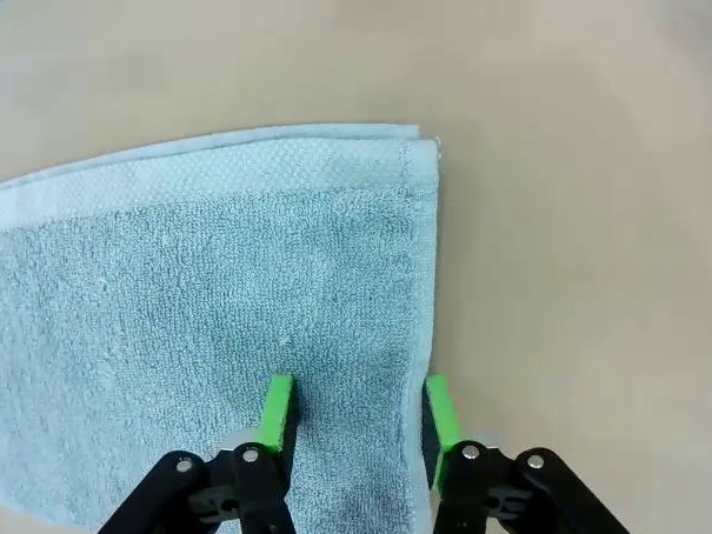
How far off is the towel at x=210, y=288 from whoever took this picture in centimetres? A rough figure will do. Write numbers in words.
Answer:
Fifteen centimetres.
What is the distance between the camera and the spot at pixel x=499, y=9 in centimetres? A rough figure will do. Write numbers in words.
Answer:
Fourteen centimetres.
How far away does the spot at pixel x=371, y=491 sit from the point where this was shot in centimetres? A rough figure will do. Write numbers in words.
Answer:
Fifteen centimetres.
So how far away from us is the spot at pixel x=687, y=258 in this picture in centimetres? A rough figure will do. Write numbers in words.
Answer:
Fifteen centimetres.
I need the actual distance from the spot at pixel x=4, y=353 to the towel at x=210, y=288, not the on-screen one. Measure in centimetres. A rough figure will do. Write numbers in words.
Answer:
Thirteen centimetres.
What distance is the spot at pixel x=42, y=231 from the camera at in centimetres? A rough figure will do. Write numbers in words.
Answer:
Fifteen centimetres.
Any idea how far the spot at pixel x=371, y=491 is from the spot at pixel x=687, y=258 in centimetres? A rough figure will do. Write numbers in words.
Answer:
Seventeen centimetres.
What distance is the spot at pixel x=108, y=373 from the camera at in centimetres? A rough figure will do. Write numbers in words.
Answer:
Sixteen centimetres.
